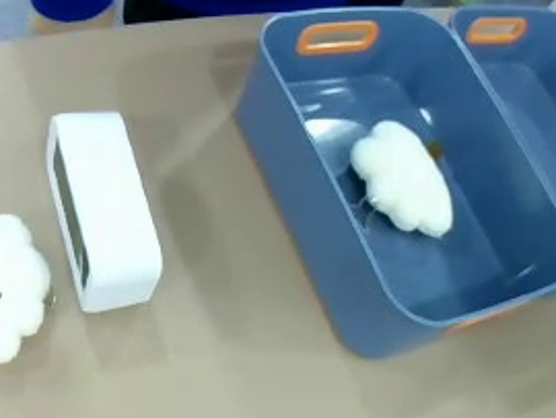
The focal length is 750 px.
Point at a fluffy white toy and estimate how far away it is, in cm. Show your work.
Pixel: (396, 165)
Edge pixels: (371, 132), (436, 237)
Size in pixels = √((436 - 371)² + (237 - 132)²) = 123 px
Actual size ≈ 10.3 cm
Depth = focal length · actual size / size in pixels = 750 · 10.3 / 123 = 62.8 cm
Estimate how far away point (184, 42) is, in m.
0.64
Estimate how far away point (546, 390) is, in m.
0.62
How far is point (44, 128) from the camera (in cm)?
56.3
